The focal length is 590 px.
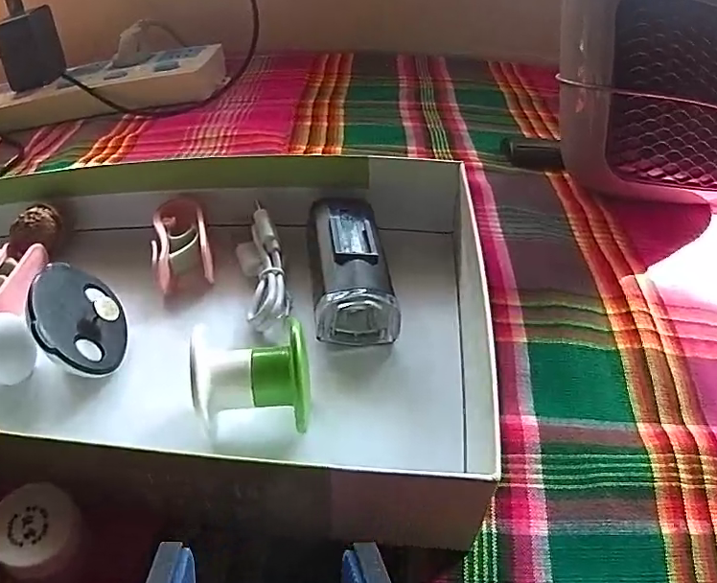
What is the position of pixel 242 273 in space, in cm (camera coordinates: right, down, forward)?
(-4.5, -0.7, 23.0)

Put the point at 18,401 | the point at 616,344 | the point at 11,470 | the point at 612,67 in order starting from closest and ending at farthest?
1. the point at 11,470
2. the point at 18,401
3. the point at 616,344
4. the point at 612,67

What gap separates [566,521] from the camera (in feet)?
0.49

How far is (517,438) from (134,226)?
188 mm

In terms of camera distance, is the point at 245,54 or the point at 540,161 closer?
the point at 540,161

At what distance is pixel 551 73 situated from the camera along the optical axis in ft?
1.53

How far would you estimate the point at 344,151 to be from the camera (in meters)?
0.32

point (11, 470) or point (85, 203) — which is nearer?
point (11, 470)

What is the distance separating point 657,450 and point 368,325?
4.05 inches

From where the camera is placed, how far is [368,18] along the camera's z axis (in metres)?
0.47

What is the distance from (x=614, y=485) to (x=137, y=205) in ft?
0.72

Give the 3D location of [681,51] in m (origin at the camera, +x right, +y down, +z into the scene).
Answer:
(0.154, -0.120, 0.233)

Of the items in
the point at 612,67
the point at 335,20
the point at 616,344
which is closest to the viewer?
the point at 616,344

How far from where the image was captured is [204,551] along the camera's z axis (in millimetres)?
140

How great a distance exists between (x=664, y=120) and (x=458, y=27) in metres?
0.27

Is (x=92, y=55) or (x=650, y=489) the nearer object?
(x=650, y=489)

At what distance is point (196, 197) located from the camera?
0.808 ft

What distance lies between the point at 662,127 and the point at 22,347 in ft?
0.96

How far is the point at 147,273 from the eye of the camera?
23.2 centimetres

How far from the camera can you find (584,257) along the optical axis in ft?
0.81

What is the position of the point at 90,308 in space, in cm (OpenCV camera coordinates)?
(-9.3, 0.3, 19.1)

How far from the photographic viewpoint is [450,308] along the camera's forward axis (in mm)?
214

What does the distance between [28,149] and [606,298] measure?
1.238 feet
